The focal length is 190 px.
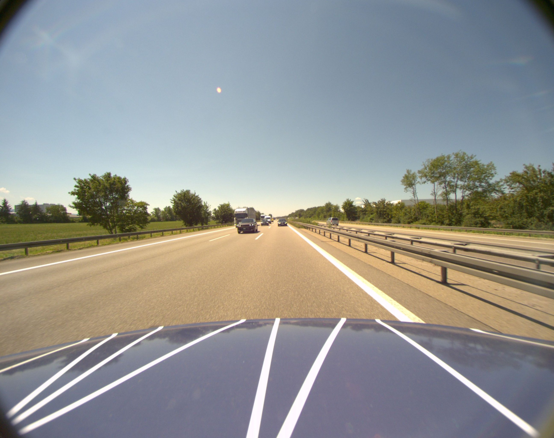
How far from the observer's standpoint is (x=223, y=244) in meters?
12.9

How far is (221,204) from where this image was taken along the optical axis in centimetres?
5988

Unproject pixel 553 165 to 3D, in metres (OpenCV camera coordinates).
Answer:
(26.13, -5.24, 18.47)

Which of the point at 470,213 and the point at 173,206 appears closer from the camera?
the point at 470,213

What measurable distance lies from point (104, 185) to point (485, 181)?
48875 millimetres

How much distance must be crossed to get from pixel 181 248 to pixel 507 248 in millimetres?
19364

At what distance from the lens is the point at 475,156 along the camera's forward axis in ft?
91.6

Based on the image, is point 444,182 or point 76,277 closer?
point 76,277

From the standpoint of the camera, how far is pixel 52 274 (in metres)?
6.64

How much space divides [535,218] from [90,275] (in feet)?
112

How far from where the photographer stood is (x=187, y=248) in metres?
11.9

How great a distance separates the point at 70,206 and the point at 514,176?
45701 mm

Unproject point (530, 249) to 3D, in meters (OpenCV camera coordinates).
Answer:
(13.96, 1.59, 10.74)

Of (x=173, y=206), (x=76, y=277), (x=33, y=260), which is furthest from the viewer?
(x=173, y=206)

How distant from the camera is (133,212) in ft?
82.2

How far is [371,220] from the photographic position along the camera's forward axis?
2098 inches

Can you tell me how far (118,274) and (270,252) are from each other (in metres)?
5.78

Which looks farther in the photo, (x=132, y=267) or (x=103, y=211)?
(x=103, y=211)

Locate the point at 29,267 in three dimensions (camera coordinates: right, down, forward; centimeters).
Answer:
(-1017, 189, 796)

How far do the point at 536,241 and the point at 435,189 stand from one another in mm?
20141

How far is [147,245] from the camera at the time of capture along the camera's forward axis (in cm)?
1399

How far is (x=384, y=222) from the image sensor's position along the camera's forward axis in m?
46.7

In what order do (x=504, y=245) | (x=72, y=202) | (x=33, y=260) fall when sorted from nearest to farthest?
(x=33, y=260), (x=504, y=245), (x=72, y=202)
